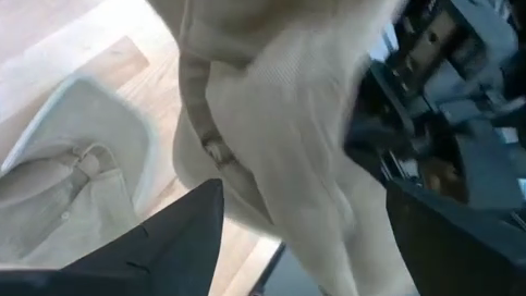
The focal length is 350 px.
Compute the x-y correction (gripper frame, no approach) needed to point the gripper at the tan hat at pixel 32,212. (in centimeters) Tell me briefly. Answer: Shift 26.2 cm left and 15.5 cm down.
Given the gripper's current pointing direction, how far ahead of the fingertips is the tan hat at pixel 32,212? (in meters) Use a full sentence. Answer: For the fingertips to be even with the tan hat at pixel 32,212, the arm must advance 0.220 m.
